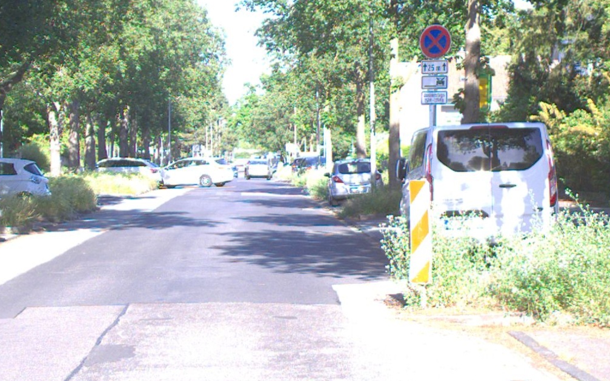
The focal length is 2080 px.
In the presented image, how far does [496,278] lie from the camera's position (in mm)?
20990

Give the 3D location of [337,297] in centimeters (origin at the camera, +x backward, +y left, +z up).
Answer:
(-2248, -35, -114)

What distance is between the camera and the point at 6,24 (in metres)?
50.2

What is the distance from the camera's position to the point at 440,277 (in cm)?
2051

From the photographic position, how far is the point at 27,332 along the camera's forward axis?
1844cm

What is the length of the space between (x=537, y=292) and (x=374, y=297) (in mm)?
3942

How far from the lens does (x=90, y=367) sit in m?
15.6

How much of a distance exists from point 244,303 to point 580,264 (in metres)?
4.17

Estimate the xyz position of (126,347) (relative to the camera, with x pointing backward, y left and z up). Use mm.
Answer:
(-17089, 1472, -1285)

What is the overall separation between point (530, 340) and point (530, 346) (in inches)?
25.6

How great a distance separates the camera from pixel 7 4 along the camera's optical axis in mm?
48097

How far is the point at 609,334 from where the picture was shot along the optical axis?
59.4ft

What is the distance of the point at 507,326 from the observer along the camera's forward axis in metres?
19.5

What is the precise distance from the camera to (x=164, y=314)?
20.5 m

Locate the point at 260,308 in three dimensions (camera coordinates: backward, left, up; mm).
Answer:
(-21113, 453, -1192)

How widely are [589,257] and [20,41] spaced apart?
38182 millimetres

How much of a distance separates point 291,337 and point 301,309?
3.36 meters

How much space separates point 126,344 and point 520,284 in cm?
425
